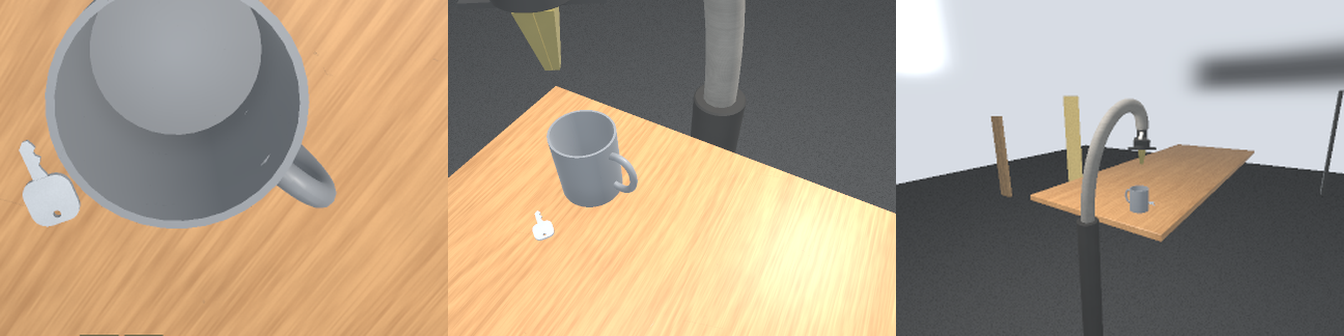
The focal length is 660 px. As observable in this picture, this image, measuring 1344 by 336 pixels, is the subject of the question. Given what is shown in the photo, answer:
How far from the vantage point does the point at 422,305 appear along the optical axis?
36.7 cm

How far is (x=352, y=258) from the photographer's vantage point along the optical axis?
0.35m

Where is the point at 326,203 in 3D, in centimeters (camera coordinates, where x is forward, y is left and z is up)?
(25.1, -3.8, -1.3)

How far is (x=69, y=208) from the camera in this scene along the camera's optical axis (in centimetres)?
32.8

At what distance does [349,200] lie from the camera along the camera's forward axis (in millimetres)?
342

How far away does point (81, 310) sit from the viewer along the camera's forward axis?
35.3 cm

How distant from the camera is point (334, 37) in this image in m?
0.31

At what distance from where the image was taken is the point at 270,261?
0.35 m

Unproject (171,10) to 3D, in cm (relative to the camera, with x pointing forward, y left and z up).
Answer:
(29.7, 2.4, 7.1)

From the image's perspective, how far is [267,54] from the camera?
0.938 feet

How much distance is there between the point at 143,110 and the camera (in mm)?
313
